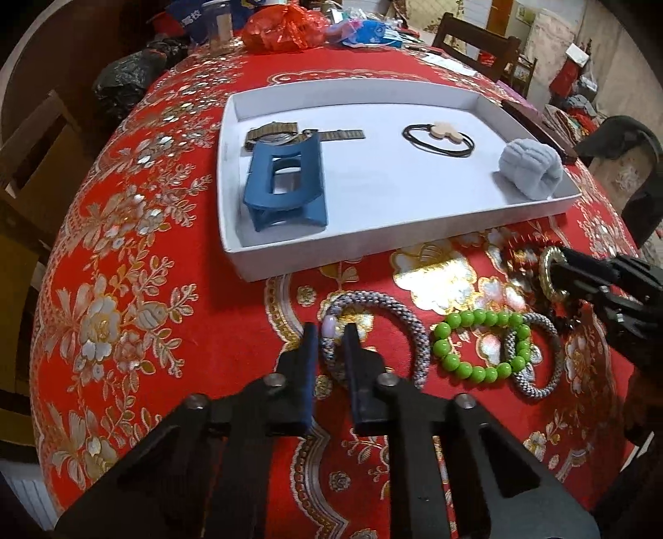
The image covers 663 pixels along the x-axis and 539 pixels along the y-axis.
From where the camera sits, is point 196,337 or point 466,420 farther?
point 196,337

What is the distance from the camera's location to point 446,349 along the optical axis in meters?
0.120

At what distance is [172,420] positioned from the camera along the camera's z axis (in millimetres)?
56

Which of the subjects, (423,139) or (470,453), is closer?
(470,453)

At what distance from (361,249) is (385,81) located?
0.234 m

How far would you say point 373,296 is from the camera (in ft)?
0.445

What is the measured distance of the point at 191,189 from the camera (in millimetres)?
182

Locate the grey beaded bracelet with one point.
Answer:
[375, 307]

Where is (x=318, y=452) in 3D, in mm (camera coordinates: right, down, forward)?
(-5, 87, 101)

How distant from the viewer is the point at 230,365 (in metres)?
0.121

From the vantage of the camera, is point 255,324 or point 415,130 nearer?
point 255,324

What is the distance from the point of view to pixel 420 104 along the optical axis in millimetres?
262

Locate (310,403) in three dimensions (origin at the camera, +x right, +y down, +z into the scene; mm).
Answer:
(-5, 42, 74)

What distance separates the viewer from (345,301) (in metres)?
0.135

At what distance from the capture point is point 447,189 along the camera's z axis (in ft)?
0.598

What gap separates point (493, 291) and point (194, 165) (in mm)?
263

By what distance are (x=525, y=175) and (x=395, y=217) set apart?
0.459 feet

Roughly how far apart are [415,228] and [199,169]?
0.608 feet
